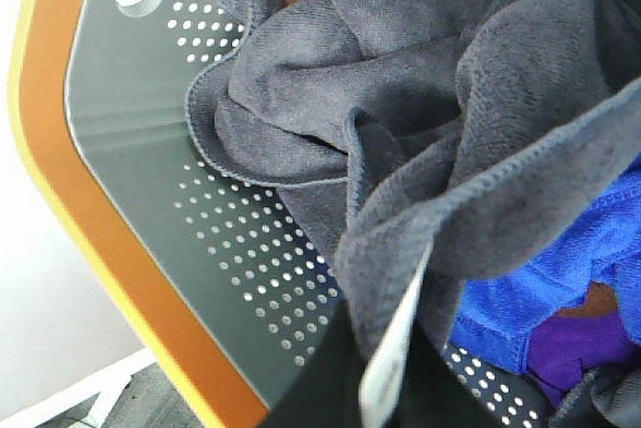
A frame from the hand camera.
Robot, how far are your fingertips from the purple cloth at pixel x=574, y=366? around 26.3cm
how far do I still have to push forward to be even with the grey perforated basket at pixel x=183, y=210 around 19.4cm
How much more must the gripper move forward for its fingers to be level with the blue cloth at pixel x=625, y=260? around 15.0cm
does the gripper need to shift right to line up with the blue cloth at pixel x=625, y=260 yep
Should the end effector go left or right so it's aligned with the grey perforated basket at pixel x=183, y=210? left
